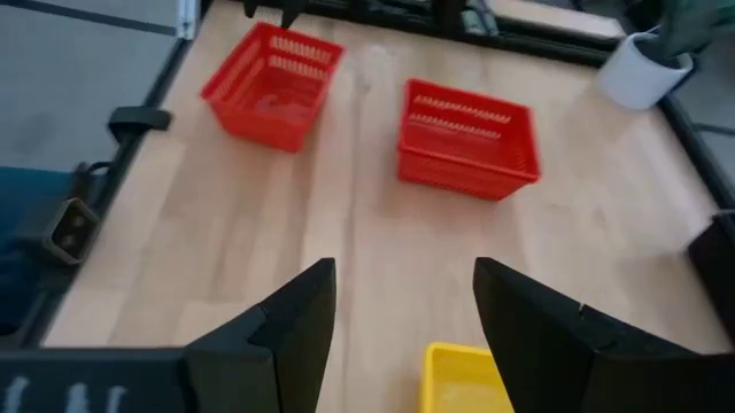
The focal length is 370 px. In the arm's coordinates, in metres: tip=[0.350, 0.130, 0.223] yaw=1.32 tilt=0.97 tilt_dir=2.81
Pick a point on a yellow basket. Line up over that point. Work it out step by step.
Yellow basket: pixel (463, 389)
Going straight down, the gripper lands at: (348, 395)
Gap right in the image ≈ 0.094 m
Gap up in the image ≈ 0.007 m
Image right, in the arm's axes = (cos(yaw), sin(yaw)) = (cos(1.32), sin(1.32)) = (0.248, 0.969)
Image up, in the arm's axes = (-sin(yaw), cos(yaw)) = (-0.969, 0.248)
Move = gap right · image right + gap up · image up = 0.094 · (0.248, 0.969) + 0.007 · (-0.969, 0.248) = (0.017, 0.093) m
Target = tip + move = (0.350, 0.130) + (0.017, 0.093) = (0.367, 0.223) m
Distance to move = √(0.017² + 0.093²) = 0.095 m
Lined up before the move (within 0.02 m)? 0.095 ≥ 0.02, so no
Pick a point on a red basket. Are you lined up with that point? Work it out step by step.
Red basket: pixel (264, 92)
Going straight down, the gripper lands at: (348, 395)
Gap right in the image ≈ -0.117 m
Gap up in the image ≈ 0.336 m
Image right, in the arm's axes = (cos(yaw), sin(yaw)) = (cos(1.32), sin(1.32)) = (0.248, 0.969)
Image up, in the arm's axes = (-sin(yaw), cos(yaw)) = (-0.969, 0.248)
Move = gap right · image right + gap up · image up = -0.117 · (0.248, 0.969) + 0.336 · (-0.969, 0.248) = (-0.355, -0.030) m
Target = tip + move = (0.350, 0.130) + (-0.355, -0.030) = (-0.005, 0.100) m
Distance to move = √((-0.355)² + (-0.030)²) = 0.356 m
Lined up (within 0.02 m)? 0.356 ≥ 0.02, so no
